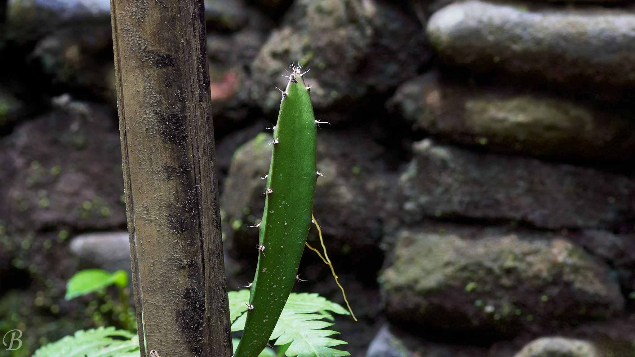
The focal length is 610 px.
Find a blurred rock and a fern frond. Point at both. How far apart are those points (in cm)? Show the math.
Blurred rock: at (494, 285), depth ≈ 66.8 cm
Fern frond: at (299, 324), depth ≈ 43.6 cm
Difference in the image plane ≈ 20.7 cm
Depth difference = 66.8 - 43.6 = 23.2 cm
Distance = sqrt(difference in the image plane^2 + depth difference^2) = sqrt(20.7^2 + 23.2^2) = 31.1 cm
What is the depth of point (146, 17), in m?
0.36
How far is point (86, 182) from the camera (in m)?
0.84
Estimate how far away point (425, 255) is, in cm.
69.6
